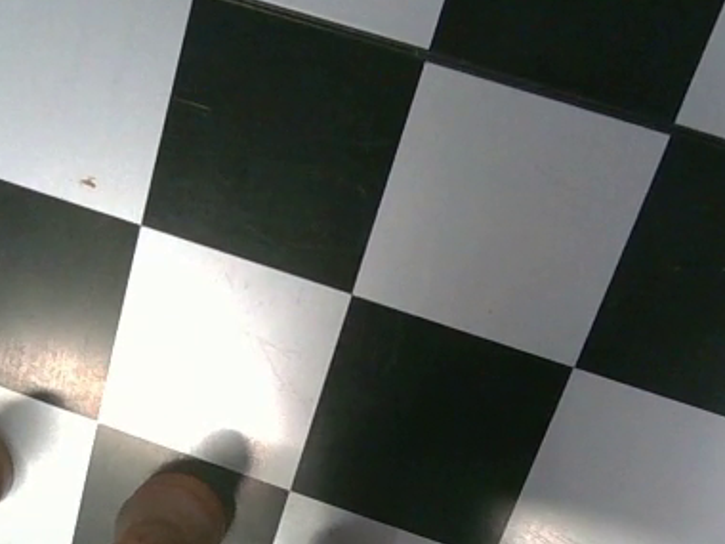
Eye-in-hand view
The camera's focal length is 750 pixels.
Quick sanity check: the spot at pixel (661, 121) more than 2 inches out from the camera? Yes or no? yes
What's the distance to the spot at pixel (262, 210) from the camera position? 4.1 inches
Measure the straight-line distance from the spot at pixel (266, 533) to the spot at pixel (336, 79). 2.6 inches
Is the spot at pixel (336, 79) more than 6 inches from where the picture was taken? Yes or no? no
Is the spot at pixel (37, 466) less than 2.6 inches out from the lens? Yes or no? no
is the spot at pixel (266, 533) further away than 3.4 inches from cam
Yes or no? yes
